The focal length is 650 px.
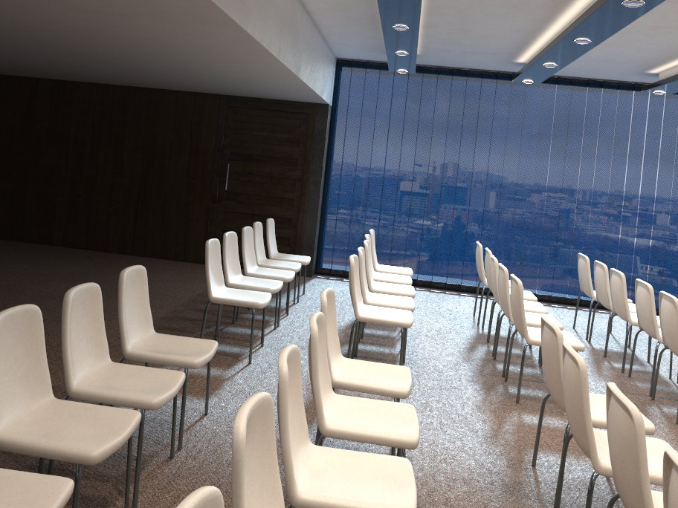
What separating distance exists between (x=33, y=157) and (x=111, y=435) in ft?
26.3

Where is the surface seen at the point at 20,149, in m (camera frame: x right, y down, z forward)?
(-4.75, -1.55, 9.52)

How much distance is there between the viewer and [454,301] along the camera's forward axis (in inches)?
343

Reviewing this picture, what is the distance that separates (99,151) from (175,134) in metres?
1.19

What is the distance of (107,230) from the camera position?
953 centimetres

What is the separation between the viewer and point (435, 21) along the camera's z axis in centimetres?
632

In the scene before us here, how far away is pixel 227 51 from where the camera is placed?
17.1 feet

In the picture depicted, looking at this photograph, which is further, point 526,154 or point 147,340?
point 526,154

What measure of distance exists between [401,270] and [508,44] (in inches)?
113

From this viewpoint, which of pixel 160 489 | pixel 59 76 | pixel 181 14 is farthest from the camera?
pixel 59 76

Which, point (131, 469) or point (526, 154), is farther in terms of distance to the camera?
point (526, 154)

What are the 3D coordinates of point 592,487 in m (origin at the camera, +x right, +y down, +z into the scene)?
(1.06, 0.96, 2.90)

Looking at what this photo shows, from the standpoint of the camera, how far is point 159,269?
8.68 meters

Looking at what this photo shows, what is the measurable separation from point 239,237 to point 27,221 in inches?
126

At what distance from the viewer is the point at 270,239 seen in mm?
7900

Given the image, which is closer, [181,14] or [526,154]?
[181,14]

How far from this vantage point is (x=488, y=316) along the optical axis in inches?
314

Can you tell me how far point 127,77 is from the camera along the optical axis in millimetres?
8071

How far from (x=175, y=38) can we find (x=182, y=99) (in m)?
4.52

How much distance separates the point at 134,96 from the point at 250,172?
2041mm

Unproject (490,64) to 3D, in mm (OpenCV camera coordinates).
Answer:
(2009, -2506, 8407)

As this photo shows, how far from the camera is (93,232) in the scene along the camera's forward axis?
31.3ft

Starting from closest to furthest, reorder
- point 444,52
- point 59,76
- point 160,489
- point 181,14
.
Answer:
point 160,489 < point 181,14 < point 444,52 < point 59,76
